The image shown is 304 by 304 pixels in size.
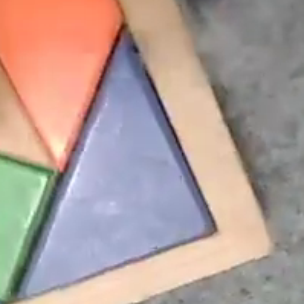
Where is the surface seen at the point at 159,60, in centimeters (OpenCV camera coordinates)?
(0.2, -1.9, 14.2)

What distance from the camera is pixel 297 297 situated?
17.6 centimetres

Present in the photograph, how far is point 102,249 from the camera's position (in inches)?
6.46

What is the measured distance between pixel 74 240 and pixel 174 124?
37 mm

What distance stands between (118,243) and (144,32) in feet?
0.170

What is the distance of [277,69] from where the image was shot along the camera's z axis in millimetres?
149

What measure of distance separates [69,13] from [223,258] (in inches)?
2.63

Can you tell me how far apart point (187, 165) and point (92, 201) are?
2.3 cm

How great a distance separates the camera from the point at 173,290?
0.173 m

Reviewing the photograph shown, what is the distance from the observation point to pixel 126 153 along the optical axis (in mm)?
152

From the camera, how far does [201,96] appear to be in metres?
0.147

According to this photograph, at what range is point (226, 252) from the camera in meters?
0.163

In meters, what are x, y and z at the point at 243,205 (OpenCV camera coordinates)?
(0.020, 0.012, 0.158)

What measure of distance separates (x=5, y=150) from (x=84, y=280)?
40 millimetres

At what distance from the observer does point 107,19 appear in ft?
0.448

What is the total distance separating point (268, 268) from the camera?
0.561ft

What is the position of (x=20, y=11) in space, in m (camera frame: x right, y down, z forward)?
(-0.026, -0.028, 0.135)
